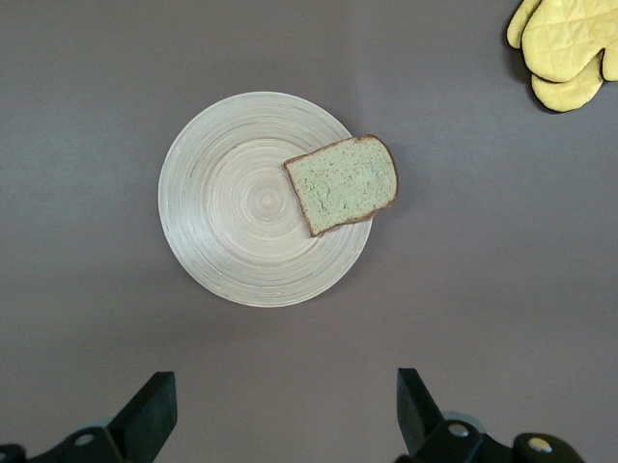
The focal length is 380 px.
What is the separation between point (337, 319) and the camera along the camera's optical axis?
0.583 metres

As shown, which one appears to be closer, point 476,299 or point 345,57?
point 345,57

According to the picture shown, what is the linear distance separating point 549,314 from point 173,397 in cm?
60.9

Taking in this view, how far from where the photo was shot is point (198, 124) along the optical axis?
1.705ft

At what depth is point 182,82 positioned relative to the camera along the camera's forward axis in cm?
53.9

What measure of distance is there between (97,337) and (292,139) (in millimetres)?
428

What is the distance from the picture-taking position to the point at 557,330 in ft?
1.926

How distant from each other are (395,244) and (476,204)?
13.5 centimetres

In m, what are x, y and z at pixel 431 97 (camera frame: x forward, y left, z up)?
(0.544, -0.174, 0.201)

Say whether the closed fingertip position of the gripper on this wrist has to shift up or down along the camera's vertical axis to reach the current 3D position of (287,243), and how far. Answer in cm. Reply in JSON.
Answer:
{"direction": "up", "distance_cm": 5.0}

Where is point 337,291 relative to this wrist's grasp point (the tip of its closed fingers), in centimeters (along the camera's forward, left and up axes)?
(41.5, -5.0, -2.5)

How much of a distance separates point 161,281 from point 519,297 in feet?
1.823

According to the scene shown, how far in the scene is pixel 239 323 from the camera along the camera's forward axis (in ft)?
1.912

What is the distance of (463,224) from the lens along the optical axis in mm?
566

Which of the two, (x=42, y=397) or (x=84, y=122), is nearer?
(x=84, y=122)

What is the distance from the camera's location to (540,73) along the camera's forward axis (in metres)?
0.510

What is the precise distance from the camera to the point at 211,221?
550 millimetres

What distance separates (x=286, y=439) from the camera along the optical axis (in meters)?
0.602

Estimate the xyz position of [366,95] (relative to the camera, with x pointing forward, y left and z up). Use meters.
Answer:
(0.545, -0.079, 0.204)

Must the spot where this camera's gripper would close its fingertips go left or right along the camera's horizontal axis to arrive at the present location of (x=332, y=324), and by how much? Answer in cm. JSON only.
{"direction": "right", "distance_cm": 4.3}

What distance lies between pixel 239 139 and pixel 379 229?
24.4cm

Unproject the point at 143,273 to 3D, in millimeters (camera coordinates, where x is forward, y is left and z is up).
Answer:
(570, 258, -58)

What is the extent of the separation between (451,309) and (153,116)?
53.6 cm

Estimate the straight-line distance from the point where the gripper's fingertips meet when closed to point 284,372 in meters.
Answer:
0.455

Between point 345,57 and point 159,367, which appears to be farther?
point 159,367
